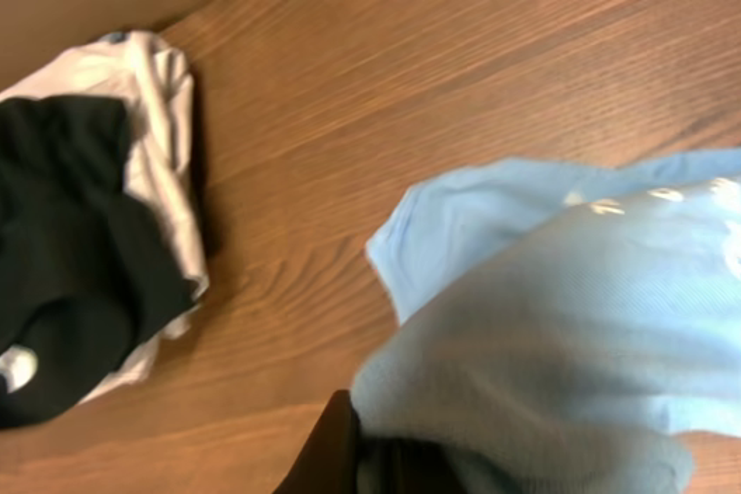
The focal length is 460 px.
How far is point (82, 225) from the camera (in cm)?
30.3
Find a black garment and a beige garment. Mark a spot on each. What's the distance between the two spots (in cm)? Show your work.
Black garment: pixel (55, 275), depth ≈ 28.2 cm
Beige garment: pixel (132, 69), depth ≈ 36.6 cm
Difference in the image plane ≈ 16.3 cm
Depth difference = 36.6 - 28.2 = 8.4 cm
Straight-line distance = √(difference in the image plane² + depth difference²) = √(16.3² + 8.4²) = 18.3 cm
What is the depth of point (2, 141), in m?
0.316
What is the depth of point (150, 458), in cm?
43.8
